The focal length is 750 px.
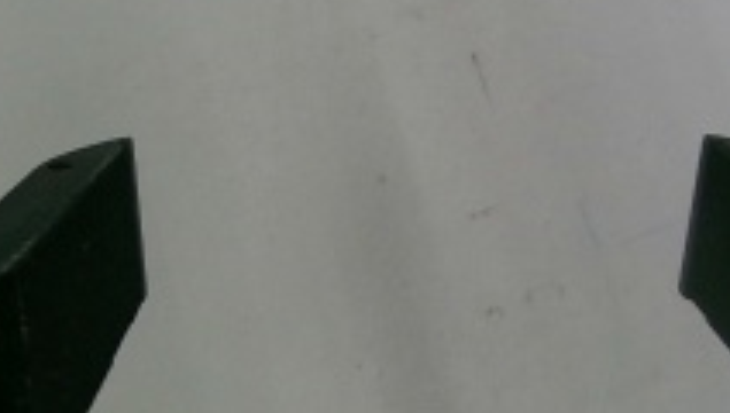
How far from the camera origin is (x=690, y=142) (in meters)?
0.215

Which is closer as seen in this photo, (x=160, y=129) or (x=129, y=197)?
(x=129, y=197)

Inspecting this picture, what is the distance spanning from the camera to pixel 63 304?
0.078 m

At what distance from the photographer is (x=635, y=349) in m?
0.211

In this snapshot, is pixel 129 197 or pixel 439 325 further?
pixel 439 325

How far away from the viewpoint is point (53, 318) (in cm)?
7.6

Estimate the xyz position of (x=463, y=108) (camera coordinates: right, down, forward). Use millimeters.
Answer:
(28, -28, 214)

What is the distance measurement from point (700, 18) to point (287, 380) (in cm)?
15.8

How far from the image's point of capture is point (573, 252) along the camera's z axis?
0.212m

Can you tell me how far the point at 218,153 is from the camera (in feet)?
0.696

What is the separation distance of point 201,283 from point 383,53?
83 mm

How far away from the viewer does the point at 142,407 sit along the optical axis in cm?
20.8

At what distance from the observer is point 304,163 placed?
212 millimetres

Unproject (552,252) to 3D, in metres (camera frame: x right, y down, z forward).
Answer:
(0.052, 0.013, 0.212)

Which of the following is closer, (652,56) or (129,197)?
(129,197)

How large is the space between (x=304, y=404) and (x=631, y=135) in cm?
11.9

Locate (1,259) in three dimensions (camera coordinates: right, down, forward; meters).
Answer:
(-0.034, 0.005, 0.070)

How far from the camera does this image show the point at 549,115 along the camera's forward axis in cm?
21.5

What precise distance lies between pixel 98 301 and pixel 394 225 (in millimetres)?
131

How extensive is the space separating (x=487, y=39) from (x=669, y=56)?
53 mm

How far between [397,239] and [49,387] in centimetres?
14.3
